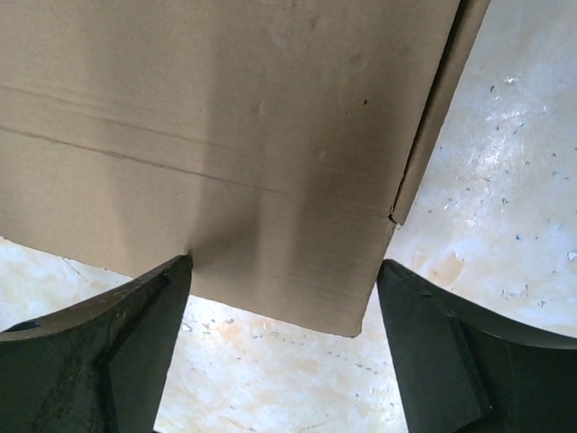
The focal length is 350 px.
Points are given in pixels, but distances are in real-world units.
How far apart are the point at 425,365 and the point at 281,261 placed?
0.063 meters

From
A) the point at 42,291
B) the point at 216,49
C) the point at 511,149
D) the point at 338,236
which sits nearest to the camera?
the point at 216,49

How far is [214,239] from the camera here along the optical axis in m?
0.141

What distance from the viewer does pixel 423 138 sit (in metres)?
0.110

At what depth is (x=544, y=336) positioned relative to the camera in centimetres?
6.9

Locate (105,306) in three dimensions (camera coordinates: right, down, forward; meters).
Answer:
(-0.047, 0.022, 0.090)

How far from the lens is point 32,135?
0.457 ft

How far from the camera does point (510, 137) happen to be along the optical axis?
0.516 feet

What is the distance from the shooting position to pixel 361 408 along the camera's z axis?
262 millimetres

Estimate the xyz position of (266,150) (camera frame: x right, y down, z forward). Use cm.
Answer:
(-0.7, -2.3, 12.0)

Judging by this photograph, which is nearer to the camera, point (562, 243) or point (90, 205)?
point (90, 205)

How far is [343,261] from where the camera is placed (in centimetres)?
13.4

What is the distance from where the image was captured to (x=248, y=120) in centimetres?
11.7

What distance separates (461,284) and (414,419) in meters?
0.109

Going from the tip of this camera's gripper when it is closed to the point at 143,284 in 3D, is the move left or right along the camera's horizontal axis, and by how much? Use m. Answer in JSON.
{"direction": "left", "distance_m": 0.041}

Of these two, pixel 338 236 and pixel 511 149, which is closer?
pixel 338 236

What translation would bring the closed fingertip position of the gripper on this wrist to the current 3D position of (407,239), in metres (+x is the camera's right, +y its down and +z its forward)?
(0.069, -0.009, 0.044)

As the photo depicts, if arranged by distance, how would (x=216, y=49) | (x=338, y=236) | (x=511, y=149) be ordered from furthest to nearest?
(x=511, y=149)
(x=338, y=236)
(x=216, y=49)

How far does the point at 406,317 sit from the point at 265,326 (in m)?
0.155

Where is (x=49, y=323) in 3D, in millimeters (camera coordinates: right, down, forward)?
(-54, 23, 79)

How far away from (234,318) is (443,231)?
15.5 cm

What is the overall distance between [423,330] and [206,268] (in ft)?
0.289

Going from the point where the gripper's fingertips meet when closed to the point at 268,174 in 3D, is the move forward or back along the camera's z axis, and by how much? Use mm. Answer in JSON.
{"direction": "back", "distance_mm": 25}

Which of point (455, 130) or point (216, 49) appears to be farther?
point (455, 130)

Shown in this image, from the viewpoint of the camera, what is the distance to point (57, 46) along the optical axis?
122 millimetres

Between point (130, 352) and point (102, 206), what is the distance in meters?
0.076

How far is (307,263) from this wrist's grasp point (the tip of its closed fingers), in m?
0.017
